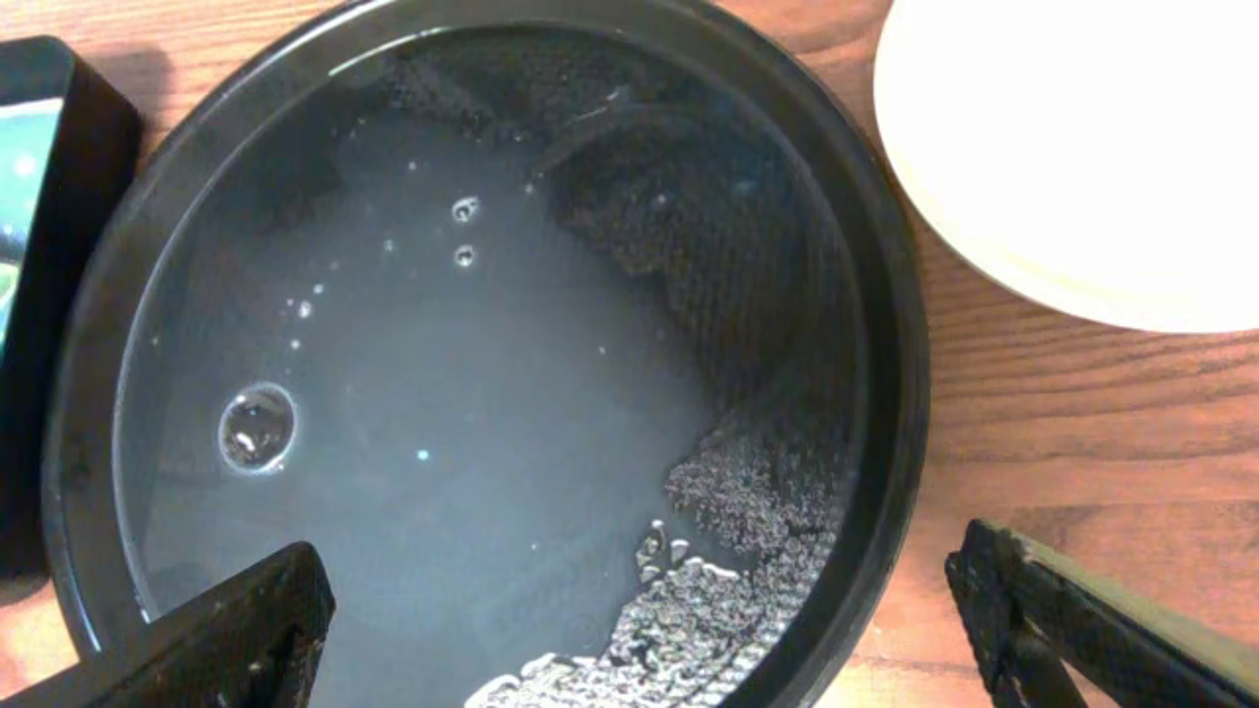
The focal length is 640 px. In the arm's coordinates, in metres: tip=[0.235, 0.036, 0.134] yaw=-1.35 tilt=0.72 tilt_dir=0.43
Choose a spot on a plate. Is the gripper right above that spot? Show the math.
Plate: pixel (1102, 160)
Where the gripper would land: (693, 554)
Offset right in the image ≈ 0.155 m
Offset up in the image ≈ 0.143 m
Image right, in the arm's axes = (cos(yaw), sin(yaw)) = (cos(-1.35), sin(-1.35)) = (0.219, -0.976)
Image up, in the arm's axes = (-sin(yaw), cos(yaw)) = (0.976, 0.219)
Move = offset right × image right + offset up × image up = 0.155 × (0.219, -0.976) + 0.143 × (0.976, 0.219) = (0.174, -0.120) m
Goal = tip + move = (0.235, 0.036) + (0.174, -0.120) = (0.409, -0.084) m
Distance to move = √(0.174² + (-0.120)²) = 0.211 m
Lined up (within 0.02 m)? 0.211 ≥ 0.02, so no
